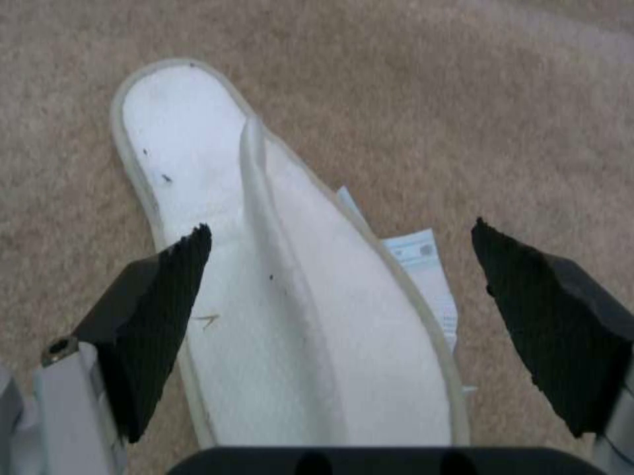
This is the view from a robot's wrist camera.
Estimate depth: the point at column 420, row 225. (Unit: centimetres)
22.5
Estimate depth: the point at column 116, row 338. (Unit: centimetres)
7.1
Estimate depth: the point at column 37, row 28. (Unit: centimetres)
25.7
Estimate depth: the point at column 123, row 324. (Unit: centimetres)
7.4
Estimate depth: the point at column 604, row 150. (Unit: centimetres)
28.2
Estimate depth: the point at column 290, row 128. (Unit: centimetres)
24.9
